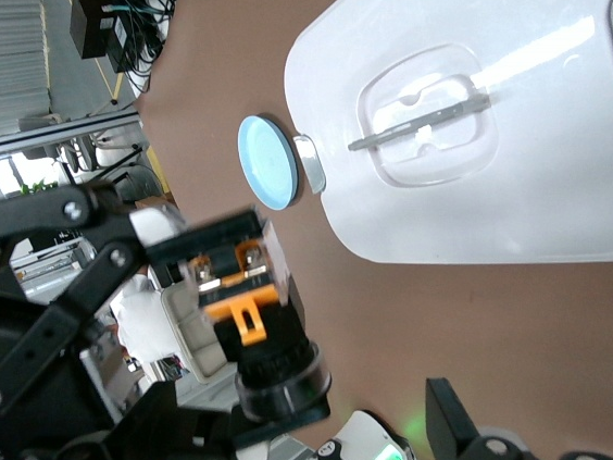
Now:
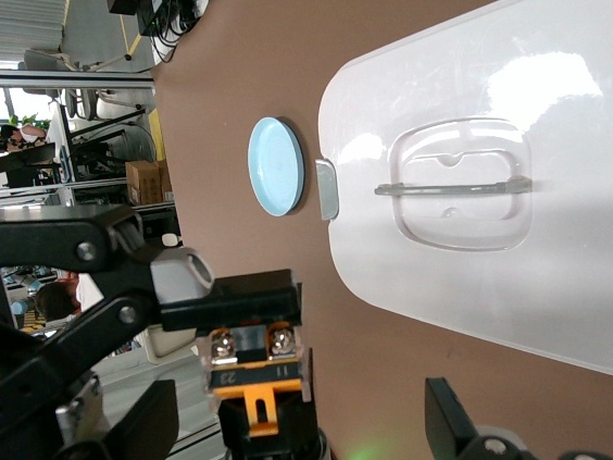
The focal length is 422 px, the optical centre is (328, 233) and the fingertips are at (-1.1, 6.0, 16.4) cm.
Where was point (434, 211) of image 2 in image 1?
[410, 153]
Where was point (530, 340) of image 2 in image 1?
[531, 250]
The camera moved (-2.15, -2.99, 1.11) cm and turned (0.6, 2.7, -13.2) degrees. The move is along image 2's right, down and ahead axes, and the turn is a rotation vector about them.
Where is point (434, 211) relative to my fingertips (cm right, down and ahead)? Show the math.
Match in image 1: (410, 153)
Lens distortion: small
Without the rotation = (410, 153) rotated by (-0.6, -2.7, 13.2) degrees = (405, 177)
Shift in y = 177 - 211 = -34 px
Pixels from centre = 177 - 233 = -56 px
Depth = (focal length · move down - pixels from centre · move ahead) / shift = (422 · (-2.99) - (-56) · 1.11) / (-34) = (-1261.78 - (-62.16)) / (-34) = -1199.62 / (-34) = 35.3 cm
Right of the camera = (x - centre x) · depth / focal length = (434 - 328) · 35.3 / 422 = 8.9 cm
Down from the camera = (y - centre y) · depth / focal length = (211 - 233) · 35.3 / 422 = -1.8 cm
From the fingertips = (right, down, depth) - fingertips = (8.9, -1.8, 35.3) - (-1.1, 6.0, 16.4) = (10.0, -7.8, 18.9) cm
Between the fingers? no
